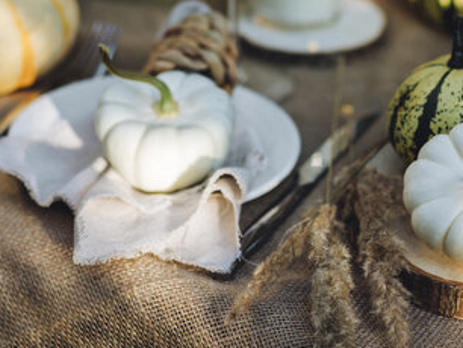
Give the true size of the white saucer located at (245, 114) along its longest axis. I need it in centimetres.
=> Around 16.6 centimeters.
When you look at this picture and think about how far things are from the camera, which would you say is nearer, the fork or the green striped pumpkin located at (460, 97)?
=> The green striped pumpkin.
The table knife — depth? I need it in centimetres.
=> Around 77.1 centimeters.
